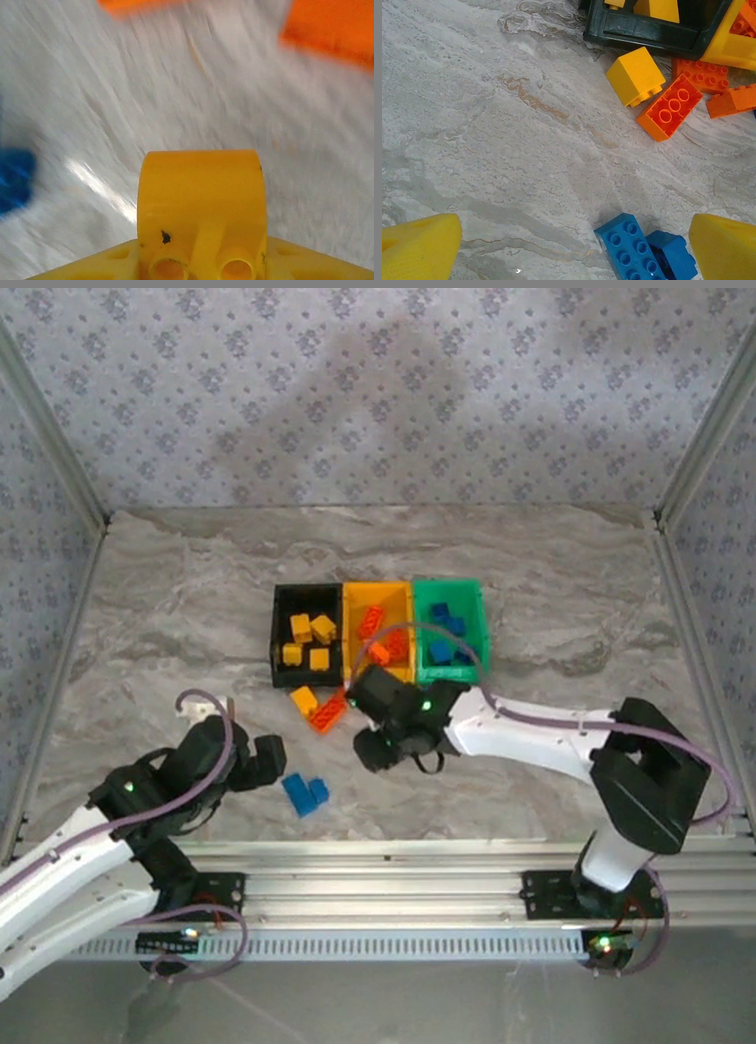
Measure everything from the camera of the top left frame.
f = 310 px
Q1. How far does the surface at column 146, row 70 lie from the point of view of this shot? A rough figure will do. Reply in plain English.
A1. Maybe 151 mm.

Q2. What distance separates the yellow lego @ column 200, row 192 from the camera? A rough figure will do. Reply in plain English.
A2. The yellow lego @ column 200, row 192 sits about 76 mm away.

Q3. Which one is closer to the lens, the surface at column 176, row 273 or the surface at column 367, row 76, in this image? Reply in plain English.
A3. The nearer one is the surface at column 176, row 273.

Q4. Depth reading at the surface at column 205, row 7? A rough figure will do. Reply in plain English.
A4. Somewhere near 145 mm.

